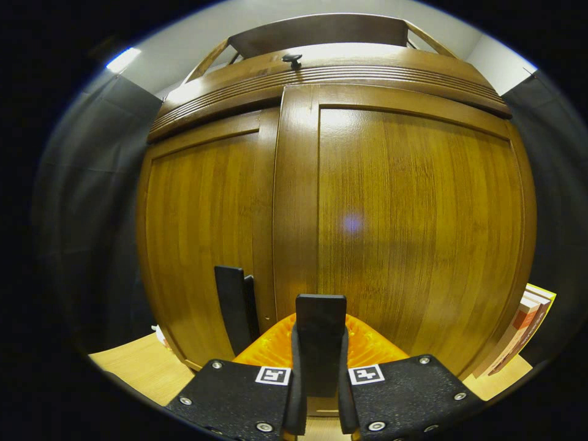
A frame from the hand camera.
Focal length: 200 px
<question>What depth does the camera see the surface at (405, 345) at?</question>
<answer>Roughly 134 millimeters</answer>
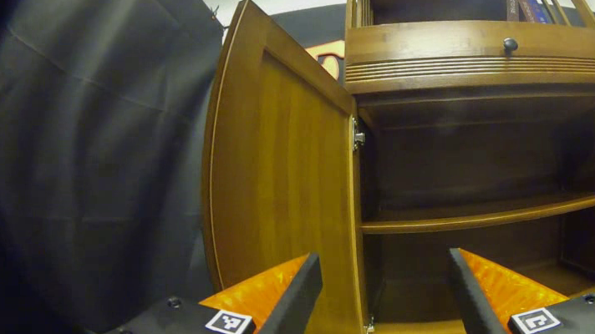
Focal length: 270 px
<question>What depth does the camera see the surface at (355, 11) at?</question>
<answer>Roughly 465 millimeters</answer>
